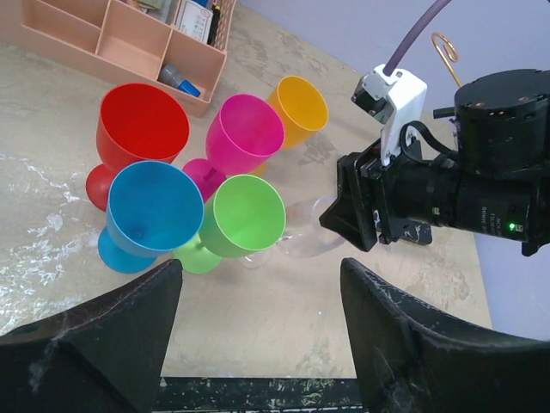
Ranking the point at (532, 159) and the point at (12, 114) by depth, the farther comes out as the point at (12, 114).
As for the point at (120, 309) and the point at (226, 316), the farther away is the point at (226, 316).
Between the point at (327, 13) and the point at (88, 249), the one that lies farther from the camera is the point at (327, 13).
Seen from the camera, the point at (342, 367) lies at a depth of 541 millimeters.
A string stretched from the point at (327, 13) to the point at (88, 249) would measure 662 millimeters.
